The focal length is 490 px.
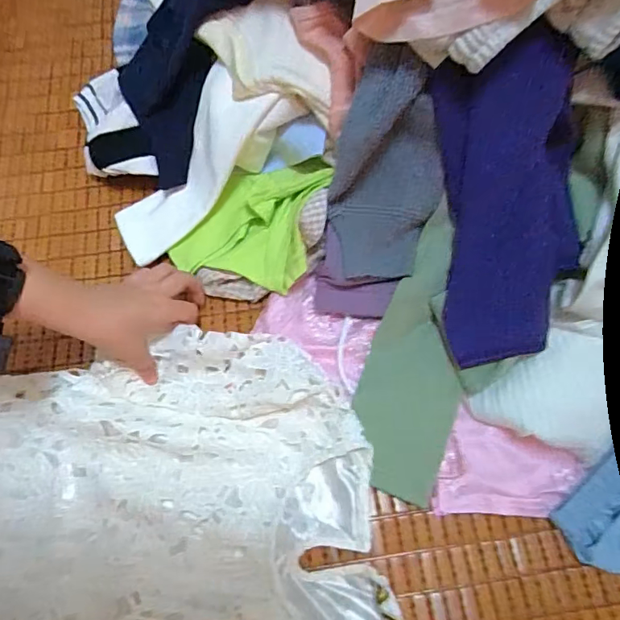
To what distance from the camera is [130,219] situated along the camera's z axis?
56.3 centimetres

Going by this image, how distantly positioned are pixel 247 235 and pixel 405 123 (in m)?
0.199

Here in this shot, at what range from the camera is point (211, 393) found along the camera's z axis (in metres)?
0.480

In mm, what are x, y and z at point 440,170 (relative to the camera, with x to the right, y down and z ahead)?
(122, -131, 459)

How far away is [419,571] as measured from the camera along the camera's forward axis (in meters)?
0.434

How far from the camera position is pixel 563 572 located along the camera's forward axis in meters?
0.431

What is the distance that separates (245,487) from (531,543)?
10.35 inches

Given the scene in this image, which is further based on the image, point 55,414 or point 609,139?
point 55,414

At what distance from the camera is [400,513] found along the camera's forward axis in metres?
0.452

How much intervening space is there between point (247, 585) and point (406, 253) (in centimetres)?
33.6

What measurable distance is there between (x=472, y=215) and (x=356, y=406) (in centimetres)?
21.7

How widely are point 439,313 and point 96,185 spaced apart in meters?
0.430

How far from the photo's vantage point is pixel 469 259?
1.556 feet

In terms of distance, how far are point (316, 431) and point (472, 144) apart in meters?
0.302

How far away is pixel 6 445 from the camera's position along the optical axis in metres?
0.467

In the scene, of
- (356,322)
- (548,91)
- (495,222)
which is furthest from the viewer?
(356,322)

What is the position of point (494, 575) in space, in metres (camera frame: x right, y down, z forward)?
(0.162, 0.233, 0.430)

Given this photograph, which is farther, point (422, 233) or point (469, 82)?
point (422, 233)

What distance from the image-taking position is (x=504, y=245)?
0.465 m

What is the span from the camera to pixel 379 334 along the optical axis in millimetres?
500

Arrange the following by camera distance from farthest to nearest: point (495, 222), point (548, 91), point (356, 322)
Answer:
point (356, 322) → point (495, 222) → point (548, 91)

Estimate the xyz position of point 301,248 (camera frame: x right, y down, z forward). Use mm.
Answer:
(-8, -61, 485)

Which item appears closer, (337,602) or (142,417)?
(337,602)
